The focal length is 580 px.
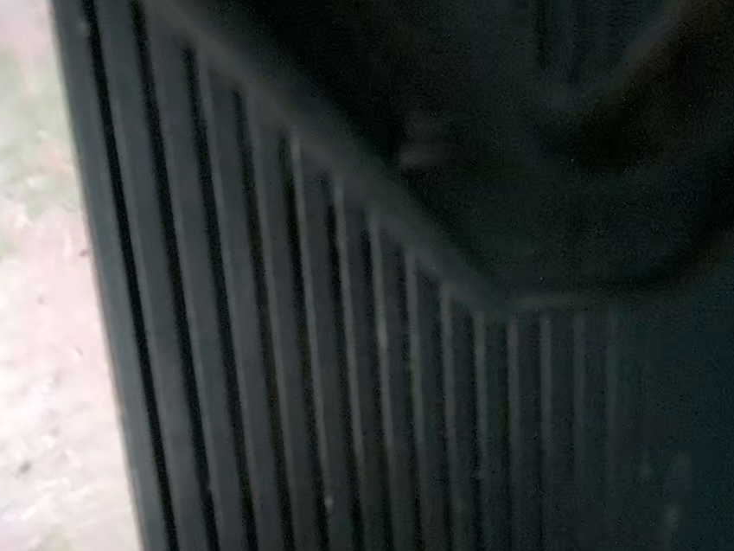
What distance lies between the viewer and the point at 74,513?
0.082m

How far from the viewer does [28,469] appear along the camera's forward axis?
0.268ft

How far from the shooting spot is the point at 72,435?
0.082 meters

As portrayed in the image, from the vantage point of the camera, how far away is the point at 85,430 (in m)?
0.082

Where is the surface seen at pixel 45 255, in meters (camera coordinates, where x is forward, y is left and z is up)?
(0.080, 0.046, 0.003)

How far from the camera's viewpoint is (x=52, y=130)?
0.079 m

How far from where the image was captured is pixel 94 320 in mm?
81

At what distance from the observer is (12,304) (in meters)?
0.080

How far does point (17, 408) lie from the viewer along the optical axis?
81mm

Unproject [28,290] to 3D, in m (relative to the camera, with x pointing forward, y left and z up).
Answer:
(0.080, 0.049, -0.002)

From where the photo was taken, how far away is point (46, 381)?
81mm
